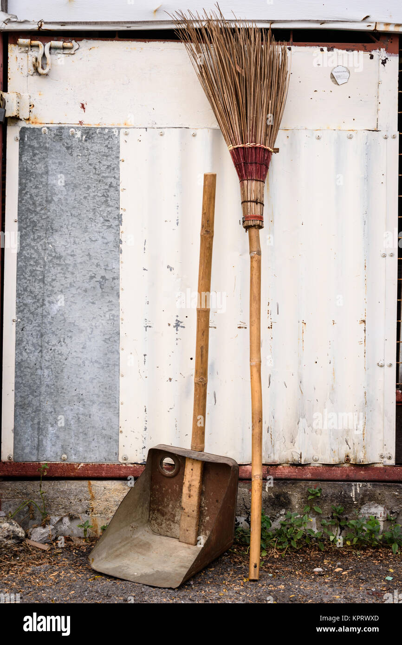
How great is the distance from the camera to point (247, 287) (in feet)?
10.1

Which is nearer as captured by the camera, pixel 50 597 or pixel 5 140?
pixel 50 597

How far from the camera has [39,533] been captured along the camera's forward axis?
2.95 meters

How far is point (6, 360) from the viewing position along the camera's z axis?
3100 millimetres

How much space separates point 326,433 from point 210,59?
7.85ft

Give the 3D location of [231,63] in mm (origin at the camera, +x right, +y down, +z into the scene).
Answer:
(177, -1481, 2809)

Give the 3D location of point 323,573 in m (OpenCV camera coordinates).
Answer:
(0.68, 1.38, 2.70)

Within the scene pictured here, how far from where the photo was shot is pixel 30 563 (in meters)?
2.72

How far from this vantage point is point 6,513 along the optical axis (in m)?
3.06

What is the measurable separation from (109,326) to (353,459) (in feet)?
5.73

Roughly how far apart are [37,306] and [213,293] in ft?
3.64

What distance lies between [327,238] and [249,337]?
2.77 feet

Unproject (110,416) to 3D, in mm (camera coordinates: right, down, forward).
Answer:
(-571, 589, 3090)

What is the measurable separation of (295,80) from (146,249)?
1.41 meters

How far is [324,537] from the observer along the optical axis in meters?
3.05

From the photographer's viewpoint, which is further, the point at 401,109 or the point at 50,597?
the point at 401,109

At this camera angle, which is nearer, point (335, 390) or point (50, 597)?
point (50, 597)

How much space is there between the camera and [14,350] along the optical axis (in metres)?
3.10

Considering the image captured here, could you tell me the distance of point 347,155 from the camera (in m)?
3.07

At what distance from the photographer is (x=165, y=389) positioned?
3084 millimetres

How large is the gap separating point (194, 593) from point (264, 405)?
1.13 meters
